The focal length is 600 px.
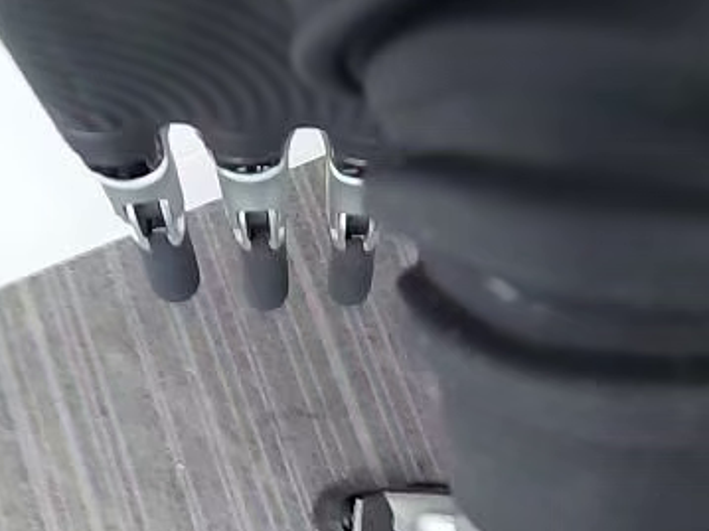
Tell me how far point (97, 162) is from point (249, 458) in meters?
0.523

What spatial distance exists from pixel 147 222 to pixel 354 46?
87 millimetres

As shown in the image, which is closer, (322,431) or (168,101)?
(168,101)

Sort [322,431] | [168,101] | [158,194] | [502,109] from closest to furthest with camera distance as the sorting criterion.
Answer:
[502,109], [168,101], [158,194], [322,431]

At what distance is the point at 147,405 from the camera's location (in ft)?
2.009

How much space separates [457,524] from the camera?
3.85 inches

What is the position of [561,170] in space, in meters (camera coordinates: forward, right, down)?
(0.064, 0.022, -0.010)

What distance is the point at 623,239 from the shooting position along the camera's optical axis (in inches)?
2.52

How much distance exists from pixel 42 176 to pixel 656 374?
1.710ft

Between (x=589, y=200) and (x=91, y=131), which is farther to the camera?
(x=91, y=131)

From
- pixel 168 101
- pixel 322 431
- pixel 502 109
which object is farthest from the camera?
pixel 322 431

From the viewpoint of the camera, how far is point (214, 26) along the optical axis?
77 mm

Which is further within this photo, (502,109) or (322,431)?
(322,431)

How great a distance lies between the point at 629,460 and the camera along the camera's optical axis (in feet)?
0.237

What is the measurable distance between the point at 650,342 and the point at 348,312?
0.550 meters

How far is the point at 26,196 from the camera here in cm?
51.5

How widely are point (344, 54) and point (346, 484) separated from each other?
55.7 centimetres

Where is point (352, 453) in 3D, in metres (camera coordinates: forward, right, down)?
(0.579, -0.001, 0.188)

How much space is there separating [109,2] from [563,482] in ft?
0.269

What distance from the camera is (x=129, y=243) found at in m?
0.657

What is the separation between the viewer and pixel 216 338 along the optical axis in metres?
0.623

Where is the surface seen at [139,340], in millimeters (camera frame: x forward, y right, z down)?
(630, -227, 80)

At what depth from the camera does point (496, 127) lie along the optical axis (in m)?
0.064
